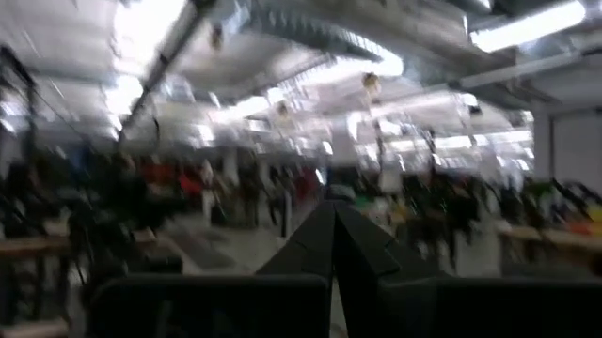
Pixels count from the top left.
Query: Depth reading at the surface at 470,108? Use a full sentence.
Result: The camera is separated from the surface at 470,108 by 4.33 m.
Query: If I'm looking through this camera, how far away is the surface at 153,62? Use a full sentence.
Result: The image puts the surface at 153,62 at a depth of 3.59 m.
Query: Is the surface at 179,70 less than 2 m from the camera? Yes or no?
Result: no
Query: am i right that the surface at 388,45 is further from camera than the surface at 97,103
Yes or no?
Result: no
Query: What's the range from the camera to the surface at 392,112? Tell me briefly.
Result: The depth of the surface at 392,112 is 4.49 m.
